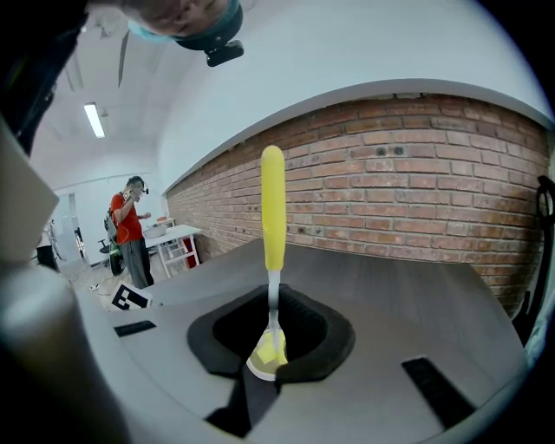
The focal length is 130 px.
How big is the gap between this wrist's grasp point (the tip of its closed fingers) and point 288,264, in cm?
45.7

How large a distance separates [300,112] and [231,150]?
614mm

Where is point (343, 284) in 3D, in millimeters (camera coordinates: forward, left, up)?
(377, -218, -210)

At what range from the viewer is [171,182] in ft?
5.645

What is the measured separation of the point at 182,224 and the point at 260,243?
2151mm

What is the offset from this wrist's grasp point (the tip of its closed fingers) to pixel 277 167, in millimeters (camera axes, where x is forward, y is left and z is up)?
(-26, -7, 86)

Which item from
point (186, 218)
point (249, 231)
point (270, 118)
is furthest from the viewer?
point (186, 218)

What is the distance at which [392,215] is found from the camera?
1.403ft

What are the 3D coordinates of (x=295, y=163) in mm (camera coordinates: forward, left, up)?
(637, -92, 291)

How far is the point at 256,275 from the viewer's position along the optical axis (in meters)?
0.483

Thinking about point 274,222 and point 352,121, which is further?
point 352,121

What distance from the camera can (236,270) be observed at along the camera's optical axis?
52.6 centimetres

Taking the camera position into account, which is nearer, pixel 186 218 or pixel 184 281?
pixel 184 281

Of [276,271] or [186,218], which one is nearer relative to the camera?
[276,271]

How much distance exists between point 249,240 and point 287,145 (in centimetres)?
71.3

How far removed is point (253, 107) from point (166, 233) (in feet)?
5.170

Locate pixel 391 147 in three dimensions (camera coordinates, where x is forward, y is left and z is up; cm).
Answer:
(37.3, -44.4, 28.1)

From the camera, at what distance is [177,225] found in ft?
8.067

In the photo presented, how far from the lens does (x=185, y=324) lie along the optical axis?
252 millimetres

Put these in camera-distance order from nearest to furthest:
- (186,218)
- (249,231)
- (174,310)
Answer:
(174,310)
(249,231)
(186,218)

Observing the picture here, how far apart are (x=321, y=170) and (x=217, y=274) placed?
65.1cm

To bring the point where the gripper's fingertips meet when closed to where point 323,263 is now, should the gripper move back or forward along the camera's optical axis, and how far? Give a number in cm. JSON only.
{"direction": "forward", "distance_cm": 41.1}

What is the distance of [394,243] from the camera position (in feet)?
1.438

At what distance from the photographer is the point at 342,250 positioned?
58.6cm

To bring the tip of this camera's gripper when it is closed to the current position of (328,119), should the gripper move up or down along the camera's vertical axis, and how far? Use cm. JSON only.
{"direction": "up", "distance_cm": 51.1}

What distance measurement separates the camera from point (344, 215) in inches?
21.65

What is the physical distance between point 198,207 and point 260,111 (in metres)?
1.376
